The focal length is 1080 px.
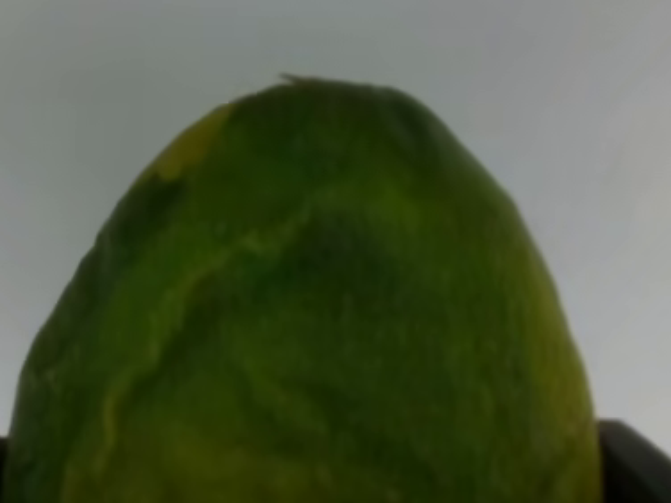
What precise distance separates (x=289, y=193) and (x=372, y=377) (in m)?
0.018

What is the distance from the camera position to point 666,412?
0.180 meters

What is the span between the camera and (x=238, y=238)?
92 mm

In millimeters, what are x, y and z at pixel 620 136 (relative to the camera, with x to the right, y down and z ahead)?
(44, -18, 173)

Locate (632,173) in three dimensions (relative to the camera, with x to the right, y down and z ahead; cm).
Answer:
(4.6, -1.2, 17.4)

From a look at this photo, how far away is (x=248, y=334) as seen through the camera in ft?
0.287

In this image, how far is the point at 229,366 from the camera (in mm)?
87

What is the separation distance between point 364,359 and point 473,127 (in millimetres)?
89

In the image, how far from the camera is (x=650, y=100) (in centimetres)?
17.2

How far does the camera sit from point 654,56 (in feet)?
0.560

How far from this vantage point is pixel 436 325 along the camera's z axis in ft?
0.296

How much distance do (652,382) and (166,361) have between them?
0.368ft

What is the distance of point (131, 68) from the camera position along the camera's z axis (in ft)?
0.541

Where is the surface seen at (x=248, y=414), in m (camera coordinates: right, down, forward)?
(-0.007, 0.013, 0.085)

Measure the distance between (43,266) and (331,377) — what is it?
0.311ft

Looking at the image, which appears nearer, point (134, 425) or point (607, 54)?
point (134, 425)

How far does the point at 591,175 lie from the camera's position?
0.173 metres

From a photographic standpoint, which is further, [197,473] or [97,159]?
[97,159]

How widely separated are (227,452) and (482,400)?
21 millimetres

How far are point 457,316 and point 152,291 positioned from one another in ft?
0.084
